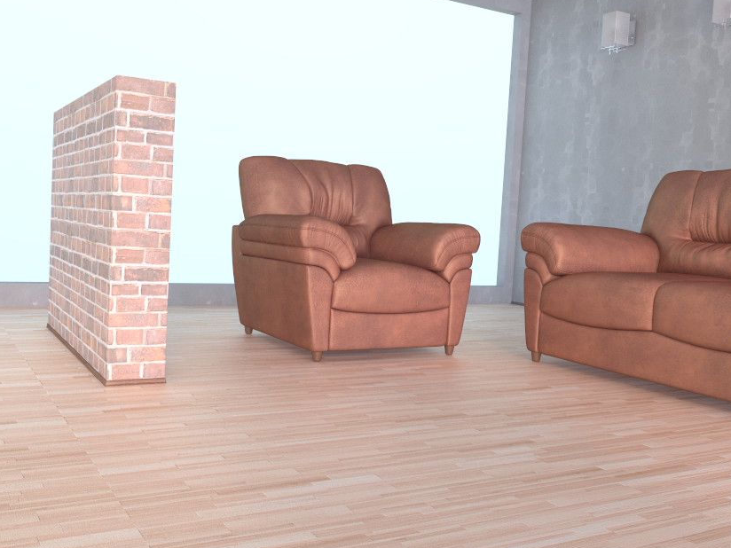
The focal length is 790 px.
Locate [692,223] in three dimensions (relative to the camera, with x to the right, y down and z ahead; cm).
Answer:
(156, -24, 372)

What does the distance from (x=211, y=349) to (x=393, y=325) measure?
82 centimetres

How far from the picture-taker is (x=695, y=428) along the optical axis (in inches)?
100

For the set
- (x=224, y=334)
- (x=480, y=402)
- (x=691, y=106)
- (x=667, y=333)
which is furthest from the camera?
(x=691, y=106)

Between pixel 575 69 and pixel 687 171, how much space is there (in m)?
2.18

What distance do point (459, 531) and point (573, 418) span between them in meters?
1.13

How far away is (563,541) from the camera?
1570mm

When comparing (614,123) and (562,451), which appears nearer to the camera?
(562,451)

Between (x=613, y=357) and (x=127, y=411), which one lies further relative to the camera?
(x=613, y=357)

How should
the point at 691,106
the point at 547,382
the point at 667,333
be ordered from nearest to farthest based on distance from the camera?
the point at 667,333
the point at 547,382
the point at 691,106

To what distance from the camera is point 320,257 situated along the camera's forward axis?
331cm

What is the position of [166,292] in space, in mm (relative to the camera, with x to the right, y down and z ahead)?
(-704, 64, 2795)

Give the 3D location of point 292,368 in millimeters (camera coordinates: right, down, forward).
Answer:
(-298, 385, 3209)

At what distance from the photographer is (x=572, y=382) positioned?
322 cm

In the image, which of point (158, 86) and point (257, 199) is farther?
point (257, 199)

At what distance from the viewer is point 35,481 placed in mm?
1764

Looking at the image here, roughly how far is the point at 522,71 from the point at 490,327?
8.18ft

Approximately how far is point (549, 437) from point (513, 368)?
1.13m

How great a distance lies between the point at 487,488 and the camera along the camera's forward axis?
6.12ft

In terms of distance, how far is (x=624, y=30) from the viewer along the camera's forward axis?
533 centimetres

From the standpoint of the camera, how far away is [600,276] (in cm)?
333

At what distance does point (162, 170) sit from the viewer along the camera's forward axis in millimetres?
2751

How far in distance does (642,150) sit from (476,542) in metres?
4.32
